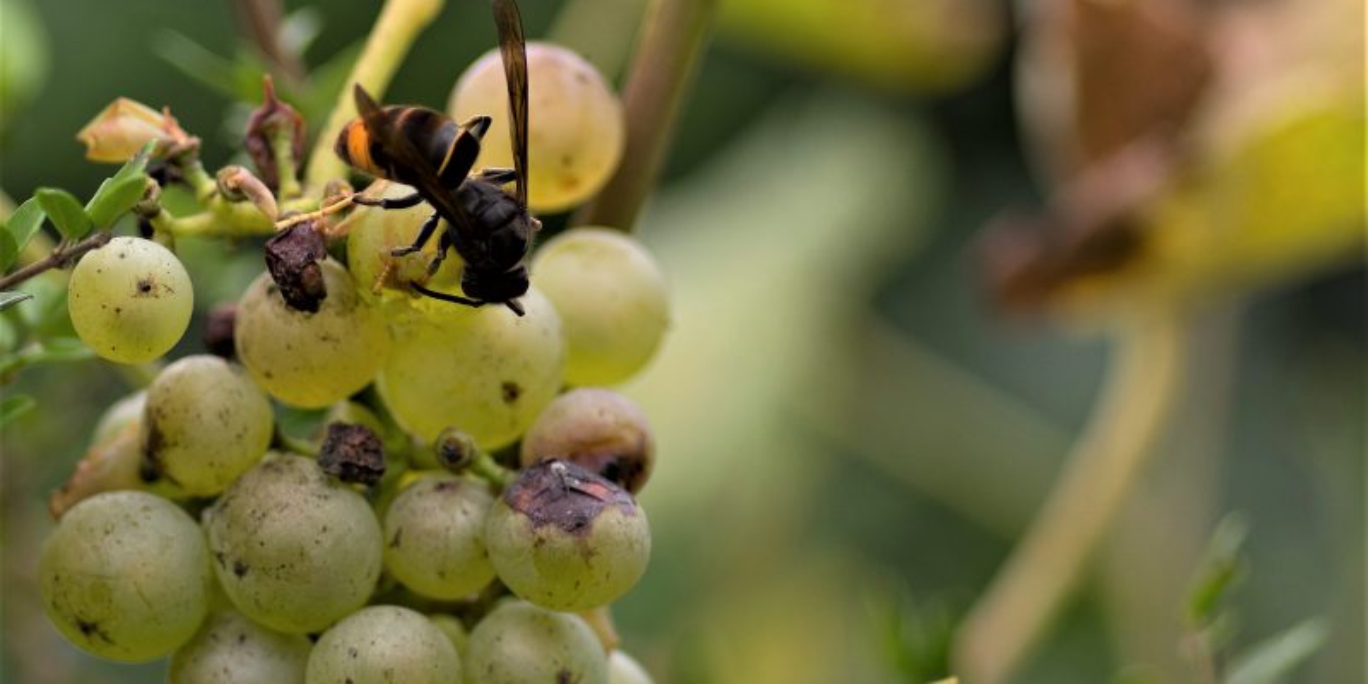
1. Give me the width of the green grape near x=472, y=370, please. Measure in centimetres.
~1.5 cm
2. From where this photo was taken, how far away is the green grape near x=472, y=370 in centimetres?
~21.1 cm
